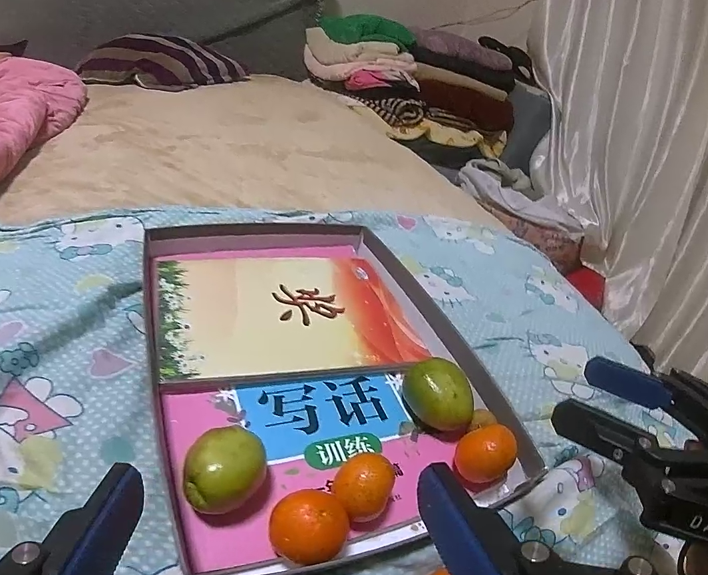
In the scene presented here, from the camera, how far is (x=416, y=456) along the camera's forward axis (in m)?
0.245

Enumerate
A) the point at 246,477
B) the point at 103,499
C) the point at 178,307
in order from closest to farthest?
the point at 103,499, the point at 246,477, the point at 178,307

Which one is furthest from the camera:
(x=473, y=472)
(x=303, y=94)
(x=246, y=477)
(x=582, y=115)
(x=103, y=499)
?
(x=582, y=115)

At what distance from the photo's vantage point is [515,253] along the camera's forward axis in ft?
1.864

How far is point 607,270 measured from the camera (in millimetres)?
1388

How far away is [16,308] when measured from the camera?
24.0 cm

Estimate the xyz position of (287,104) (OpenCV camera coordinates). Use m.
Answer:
(-0.174, -0.549, 1.116)

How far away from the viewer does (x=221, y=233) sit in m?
0.365

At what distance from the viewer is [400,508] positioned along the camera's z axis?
0.211m

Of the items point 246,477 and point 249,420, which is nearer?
point 246,477

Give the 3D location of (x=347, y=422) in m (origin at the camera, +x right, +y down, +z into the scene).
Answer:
(-0.003, 0.086, 0.253)

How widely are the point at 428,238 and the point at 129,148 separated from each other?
509 mm

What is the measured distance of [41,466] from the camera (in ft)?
0.516

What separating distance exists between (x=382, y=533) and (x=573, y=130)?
185.6cm

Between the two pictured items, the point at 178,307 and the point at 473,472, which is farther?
the point at 178,307

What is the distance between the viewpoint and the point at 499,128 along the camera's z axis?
5.610ft

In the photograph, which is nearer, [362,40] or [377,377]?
[377,377]

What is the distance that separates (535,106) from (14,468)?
204.3 cm

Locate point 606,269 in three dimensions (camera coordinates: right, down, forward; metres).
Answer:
(1.005, -0.115, 1.399)

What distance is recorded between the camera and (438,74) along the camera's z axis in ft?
5.132

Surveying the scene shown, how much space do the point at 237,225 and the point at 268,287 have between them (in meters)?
0.081

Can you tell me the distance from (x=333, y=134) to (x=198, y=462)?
856 mm

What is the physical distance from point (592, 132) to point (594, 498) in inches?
66.49
